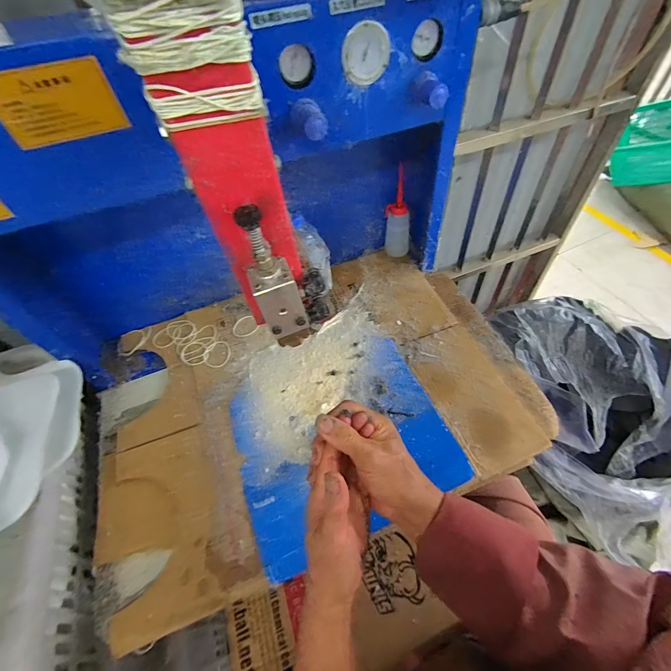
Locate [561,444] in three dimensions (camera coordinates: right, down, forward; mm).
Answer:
(479, 228, 715)

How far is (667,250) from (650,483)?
137.3cm

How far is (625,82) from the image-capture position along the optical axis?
67.7cm

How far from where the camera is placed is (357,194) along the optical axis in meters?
0.64

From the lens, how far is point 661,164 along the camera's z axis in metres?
1.47

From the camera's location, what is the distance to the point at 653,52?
2.090ft

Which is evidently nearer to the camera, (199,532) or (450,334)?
(199,532)

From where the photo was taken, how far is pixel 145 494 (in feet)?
1.64

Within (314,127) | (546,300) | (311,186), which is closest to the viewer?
(314,127)

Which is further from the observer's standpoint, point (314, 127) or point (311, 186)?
point (311, 186)

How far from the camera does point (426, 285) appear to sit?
0.68m

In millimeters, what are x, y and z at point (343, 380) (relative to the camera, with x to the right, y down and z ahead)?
(14, 73, 568)

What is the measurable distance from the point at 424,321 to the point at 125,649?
1.924 ft

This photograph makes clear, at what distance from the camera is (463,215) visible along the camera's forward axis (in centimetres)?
84.6

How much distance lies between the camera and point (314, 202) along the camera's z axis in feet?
2.01

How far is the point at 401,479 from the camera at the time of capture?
1.061ft

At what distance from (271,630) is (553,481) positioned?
1.927 ft

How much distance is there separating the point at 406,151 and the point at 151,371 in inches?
23.73

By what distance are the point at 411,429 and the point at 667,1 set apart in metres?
0.92

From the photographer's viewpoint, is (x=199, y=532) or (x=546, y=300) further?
(x=546, y=300)

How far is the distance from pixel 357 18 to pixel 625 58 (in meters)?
0.66

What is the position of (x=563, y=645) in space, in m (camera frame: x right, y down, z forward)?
(0.175, 0.236, 0.266)

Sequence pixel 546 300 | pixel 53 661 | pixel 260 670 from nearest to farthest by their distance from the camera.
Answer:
pixel 53 661
pixel 260 670
pixel 546 300
